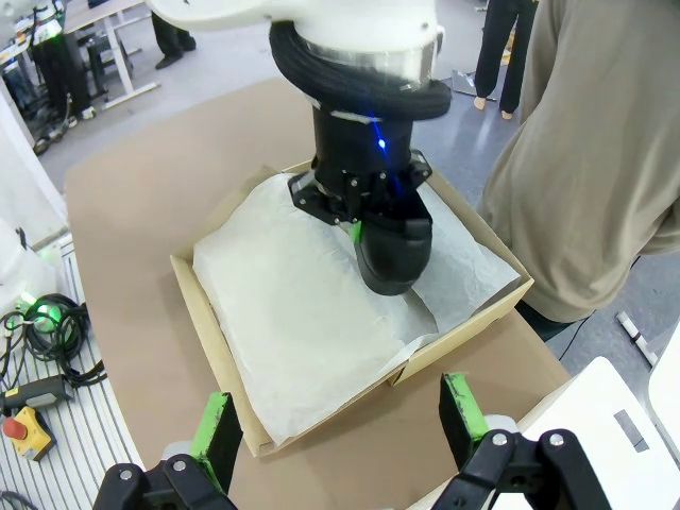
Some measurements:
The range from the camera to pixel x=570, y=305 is 59.5 centimeters.
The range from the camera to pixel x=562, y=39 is 39.8 centimeters.
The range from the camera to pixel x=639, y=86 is 32.1 centimeters.
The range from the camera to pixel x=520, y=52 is 195.8 centimeters.
